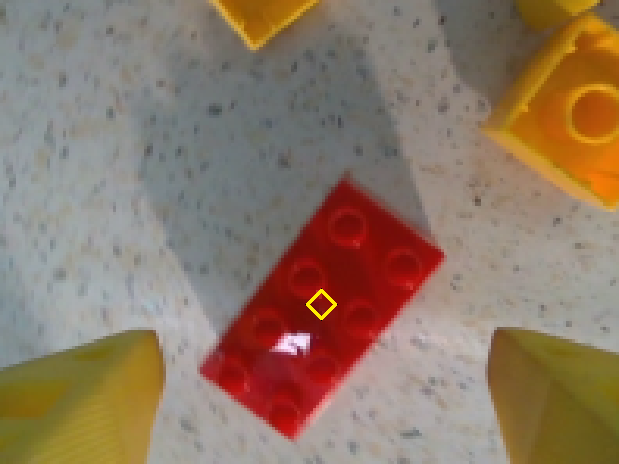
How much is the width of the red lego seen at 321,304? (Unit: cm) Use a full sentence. To fit around the red lego seen at 321,304, the fingers should spread 3.0cm.
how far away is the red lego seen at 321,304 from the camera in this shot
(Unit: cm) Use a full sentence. The distance between the lens and the red lego seen at 321,304 is 11.4cm.
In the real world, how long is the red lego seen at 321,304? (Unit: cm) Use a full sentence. The object referred to as the red lego seen at 321,304 is roughly 6.2cm long.
